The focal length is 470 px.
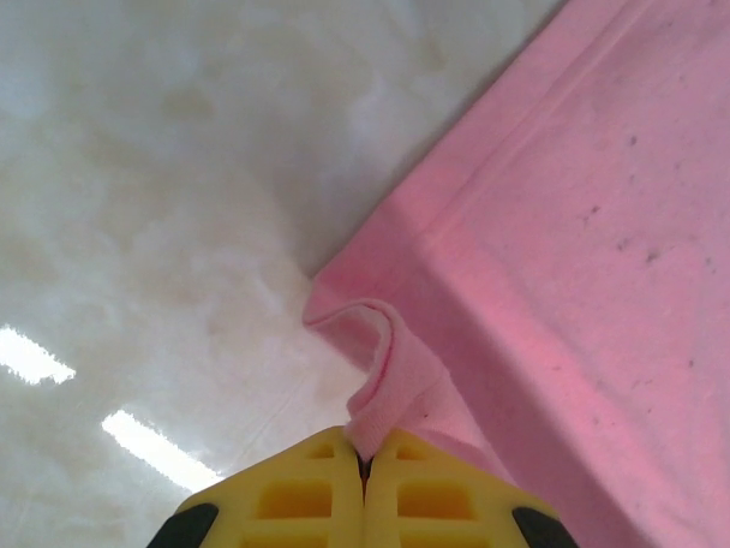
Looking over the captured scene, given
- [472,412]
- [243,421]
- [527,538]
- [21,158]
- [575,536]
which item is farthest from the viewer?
[575,536]

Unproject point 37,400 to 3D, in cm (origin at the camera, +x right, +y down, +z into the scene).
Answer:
(-9.9, 3.8, 14.0)

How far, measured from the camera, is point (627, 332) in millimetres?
191

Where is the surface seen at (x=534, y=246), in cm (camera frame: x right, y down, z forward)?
(6.3, -1.0, 17.5)

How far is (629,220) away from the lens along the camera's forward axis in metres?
0.184

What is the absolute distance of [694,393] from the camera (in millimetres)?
206

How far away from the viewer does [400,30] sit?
5.96 inches

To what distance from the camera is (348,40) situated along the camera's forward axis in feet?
0.485

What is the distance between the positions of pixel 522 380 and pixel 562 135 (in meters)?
0.092

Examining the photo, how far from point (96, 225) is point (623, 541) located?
24.7 centimetres

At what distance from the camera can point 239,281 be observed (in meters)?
0.150

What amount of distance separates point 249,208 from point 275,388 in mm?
60

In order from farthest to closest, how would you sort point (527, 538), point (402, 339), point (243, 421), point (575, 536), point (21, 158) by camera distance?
point (575, 536) > point (243, 421) > point (21, 158) > point (402, 339) > point (527, 538)

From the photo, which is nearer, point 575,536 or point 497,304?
point 497,304

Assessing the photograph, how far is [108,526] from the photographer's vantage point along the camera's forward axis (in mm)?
150

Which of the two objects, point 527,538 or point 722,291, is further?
point 722,291

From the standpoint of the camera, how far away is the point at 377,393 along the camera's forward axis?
0.291ft

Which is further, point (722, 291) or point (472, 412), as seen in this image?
point (722, 291)

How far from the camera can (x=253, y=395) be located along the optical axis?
0.156m

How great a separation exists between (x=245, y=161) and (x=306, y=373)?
0.235 feet

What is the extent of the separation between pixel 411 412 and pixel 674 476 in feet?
0.607

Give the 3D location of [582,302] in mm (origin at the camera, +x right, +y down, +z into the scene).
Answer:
(85, 11, 183)

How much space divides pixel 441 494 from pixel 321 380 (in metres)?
0.094
